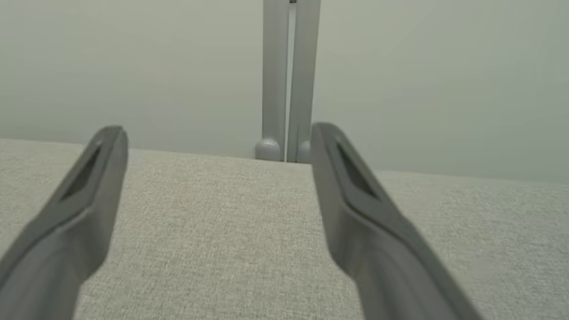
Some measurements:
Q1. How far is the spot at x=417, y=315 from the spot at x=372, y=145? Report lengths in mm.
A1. About 663 mm.

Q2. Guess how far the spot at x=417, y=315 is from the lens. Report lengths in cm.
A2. The camera is 7.2 cm from the spot at x=417, y=315.

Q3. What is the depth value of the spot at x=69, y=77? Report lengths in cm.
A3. I'd estimate 69.9 cm.

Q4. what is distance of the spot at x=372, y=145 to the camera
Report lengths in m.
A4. Close to 0.724 m.

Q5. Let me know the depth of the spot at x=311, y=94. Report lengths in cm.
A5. It's about 69.3 cm away.

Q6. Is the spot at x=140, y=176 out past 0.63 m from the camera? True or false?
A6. False

